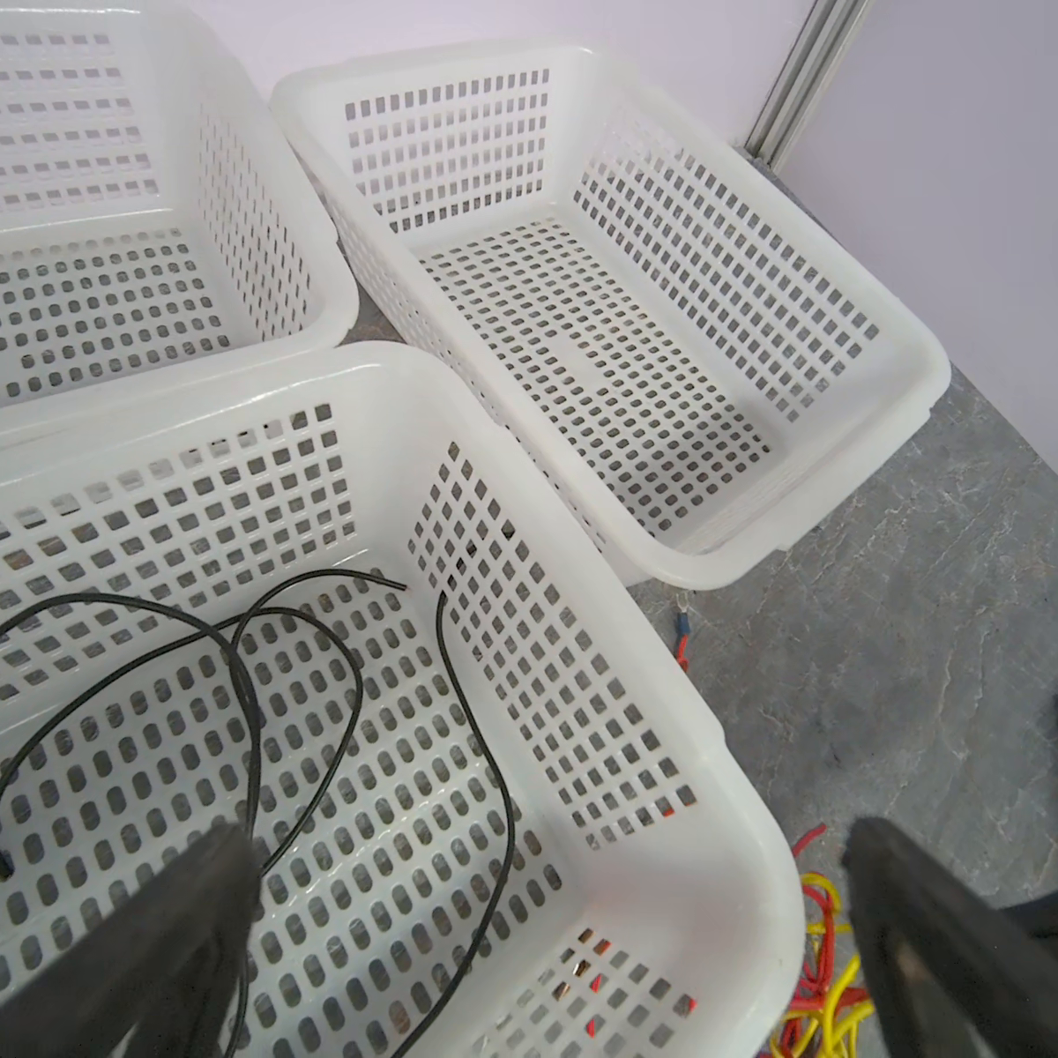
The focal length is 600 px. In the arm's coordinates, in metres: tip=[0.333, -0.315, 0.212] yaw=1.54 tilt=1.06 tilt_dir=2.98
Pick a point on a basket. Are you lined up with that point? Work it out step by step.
Basket: pixel (706, 372)
Spot straight below the gripper: (429, 910)
Gap right in the picture ≈ 0.173 m
Gap up in the picture ≈ 0.318 m
Picture right, in the arm's axes = (cos(yaw), sin(yaw)) = (cos(1.54), sin(1.54)) = (0.031, 1.000)
Picture up, in the arm's axes = (-sin(yaw), cos(yaw)) = (-1.000, 0.031)
Move = gap right · picture right + gap up · picture up = 0.173 · (0.031, 1.000) + 0.318 · (-1.000, 0.031) = (-0.313, 0.183) m
New position = tip + move = (0.333, -0.315) + (-0.313, 0.183) = (0.020, -0.132) m
Distance to move = √((-0.313)² + 0.183²) = 0.363 m
Lined up (within 0.02 m)? 0.363 ≥ 0.02, so no
